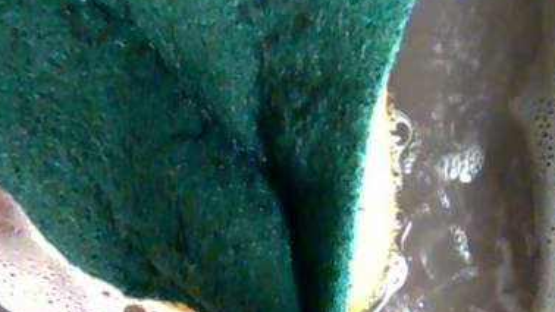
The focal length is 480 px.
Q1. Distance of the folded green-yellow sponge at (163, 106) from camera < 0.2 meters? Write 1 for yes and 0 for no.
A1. 1

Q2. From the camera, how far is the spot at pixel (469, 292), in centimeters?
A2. Roughly 10.6 centimeters from the viewpoint.

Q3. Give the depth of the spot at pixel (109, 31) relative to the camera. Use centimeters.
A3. Close to 9.2 centimeters.

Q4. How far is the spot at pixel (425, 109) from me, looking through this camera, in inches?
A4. It's 3.9 inches away.

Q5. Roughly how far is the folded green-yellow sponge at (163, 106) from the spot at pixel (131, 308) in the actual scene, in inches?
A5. Just about 1.6 inches.

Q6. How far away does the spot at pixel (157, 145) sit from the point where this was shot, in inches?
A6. Looks like 3.6 inches.

